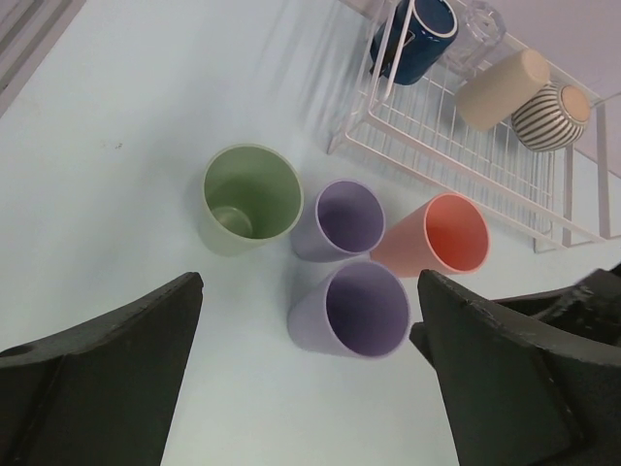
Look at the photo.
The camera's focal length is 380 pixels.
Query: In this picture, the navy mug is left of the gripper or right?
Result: right
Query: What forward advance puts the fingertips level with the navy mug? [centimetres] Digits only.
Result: 40.4
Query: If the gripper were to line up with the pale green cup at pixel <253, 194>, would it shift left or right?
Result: left
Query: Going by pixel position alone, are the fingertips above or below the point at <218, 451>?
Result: above
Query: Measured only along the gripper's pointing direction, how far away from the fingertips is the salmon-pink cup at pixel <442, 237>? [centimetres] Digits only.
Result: 20.8
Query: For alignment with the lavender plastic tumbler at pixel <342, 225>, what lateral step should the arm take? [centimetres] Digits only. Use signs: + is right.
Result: +3.6
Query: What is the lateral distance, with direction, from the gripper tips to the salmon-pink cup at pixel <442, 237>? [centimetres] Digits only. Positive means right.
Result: +15.9
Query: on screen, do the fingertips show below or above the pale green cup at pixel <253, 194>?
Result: below
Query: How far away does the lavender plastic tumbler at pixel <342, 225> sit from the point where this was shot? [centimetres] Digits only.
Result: 45.0
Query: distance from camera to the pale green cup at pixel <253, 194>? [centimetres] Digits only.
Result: 40.2
